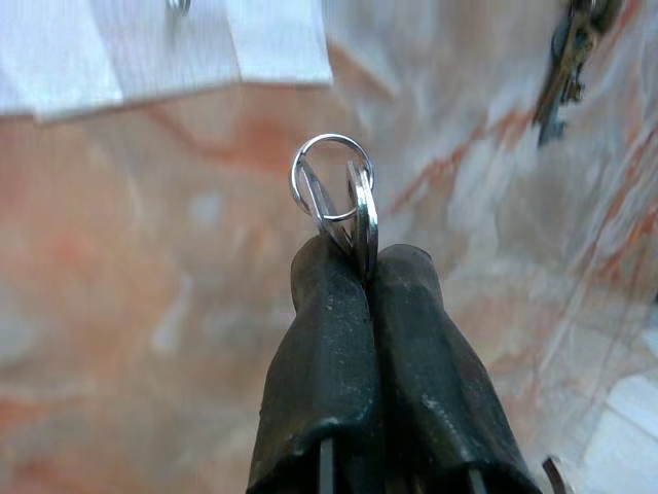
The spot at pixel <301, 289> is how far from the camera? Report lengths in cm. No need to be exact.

Around 8 centimetres

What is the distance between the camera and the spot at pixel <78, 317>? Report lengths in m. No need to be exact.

Around 0.13 metres

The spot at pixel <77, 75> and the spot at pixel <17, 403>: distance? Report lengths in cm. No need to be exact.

Around 10 centimetres

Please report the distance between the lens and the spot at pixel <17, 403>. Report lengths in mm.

Around 127 millimetres

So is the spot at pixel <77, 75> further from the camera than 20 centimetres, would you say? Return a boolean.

False

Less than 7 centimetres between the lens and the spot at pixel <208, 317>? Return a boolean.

False

